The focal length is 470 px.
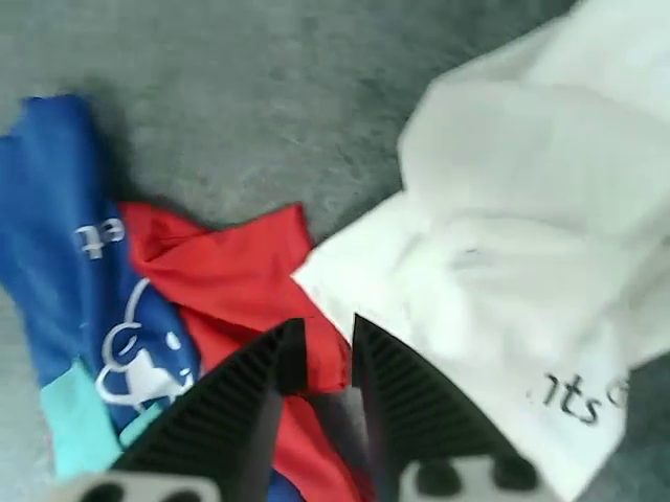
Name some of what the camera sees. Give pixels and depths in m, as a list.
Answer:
- white shirt (523,209): 0.187 m
- red shirt (231,272): 0.256 m

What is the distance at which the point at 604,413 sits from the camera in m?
0.195

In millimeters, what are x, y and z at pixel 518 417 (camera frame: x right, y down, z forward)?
(82, 74, 210)

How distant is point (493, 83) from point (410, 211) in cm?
6.2

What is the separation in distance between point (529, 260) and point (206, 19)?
21.5 cm

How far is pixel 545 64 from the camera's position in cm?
18.3

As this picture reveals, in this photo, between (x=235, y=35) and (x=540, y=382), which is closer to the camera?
(x=540, y=382)

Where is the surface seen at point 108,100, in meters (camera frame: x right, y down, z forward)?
(-0.140, -0.094, 0.294)

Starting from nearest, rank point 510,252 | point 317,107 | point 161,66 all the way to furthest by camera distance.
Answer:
point 510,252
point 317,107
point 161,66

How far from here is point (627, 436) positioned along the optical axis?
0.683 ft

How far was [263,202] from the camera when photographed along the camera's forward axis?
261mm

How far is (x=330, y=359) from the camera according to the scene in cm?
24.5

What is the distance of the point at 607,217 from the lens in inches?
6.97

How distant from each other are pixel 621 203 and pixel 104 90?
11.36 inches

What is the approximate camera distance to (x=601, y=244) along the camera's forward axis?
181 millimetres

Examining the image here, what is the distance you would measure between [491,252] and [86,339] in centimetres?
21.4

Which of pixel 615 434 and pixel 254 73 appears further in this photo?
pixel 254 73

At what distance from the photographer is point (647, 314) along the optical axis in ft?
0.637
